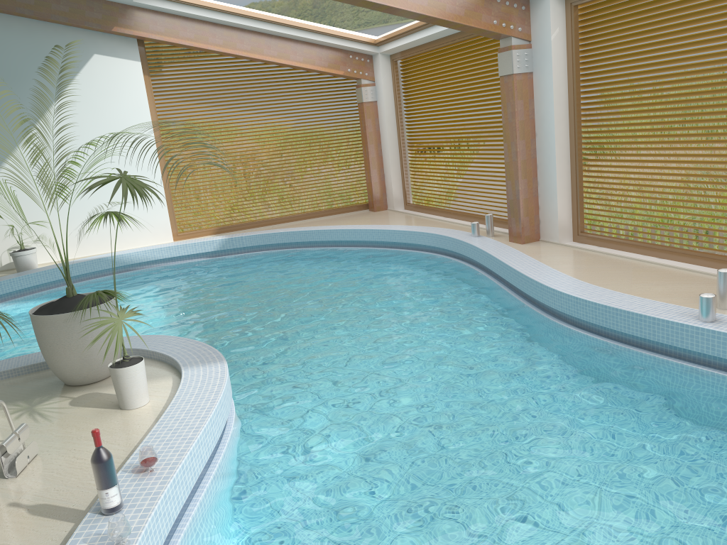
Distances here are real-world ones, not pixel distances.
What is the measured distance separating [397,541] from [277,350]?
319 cm

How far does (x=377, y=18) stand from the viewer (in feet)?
55.9

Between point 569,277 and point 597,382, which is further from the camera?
point 569,277

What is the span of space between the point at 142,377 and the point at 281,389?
1.17m

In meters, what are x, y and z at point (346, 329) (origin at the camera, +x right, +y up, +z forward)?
(-0.18, -0.59, 6.55)

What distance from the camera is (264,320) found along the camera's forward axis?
7.20 metres

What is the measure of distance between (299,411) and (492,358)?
5.64 feet

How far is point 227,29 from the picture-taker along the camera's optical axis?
1124 centimetres

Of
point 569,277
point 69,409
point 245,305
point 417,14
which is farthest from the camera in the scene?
point 245,305

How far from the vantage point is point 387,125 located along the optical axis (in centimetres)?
1236

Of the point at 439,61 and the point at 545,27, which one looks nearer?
the point at 545,27

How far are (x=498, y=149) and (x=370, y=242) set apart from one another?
2.57 meters

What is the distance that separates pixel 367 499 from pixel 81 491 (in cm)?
159

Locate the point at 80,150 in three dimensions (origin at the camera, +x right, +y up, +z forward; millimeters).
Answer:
(-4931, 2135, 10974)

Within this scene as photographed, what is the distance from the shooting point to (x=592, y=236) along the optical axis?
7.90 metres

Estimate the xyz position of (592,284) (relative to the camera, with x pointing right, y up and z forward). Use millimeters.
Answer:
(2284, -117, 6281)

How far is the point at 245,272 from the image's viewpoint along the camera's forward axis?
9.81 m

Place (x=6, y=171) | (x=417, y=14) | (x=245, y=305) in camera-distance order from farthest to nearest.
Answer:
1. (x=6, y=171)
2. (x=245, y=305)
3. (x=417, y=14)

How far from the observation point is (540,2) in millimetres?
7632

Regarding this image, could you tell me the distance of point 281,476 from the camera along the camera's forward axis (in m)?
3.90

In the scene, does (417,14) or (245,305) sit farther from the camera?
(245,305)

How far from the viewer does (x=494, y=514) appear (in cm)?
331

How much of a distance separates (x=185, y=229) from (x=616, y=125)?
15952mm
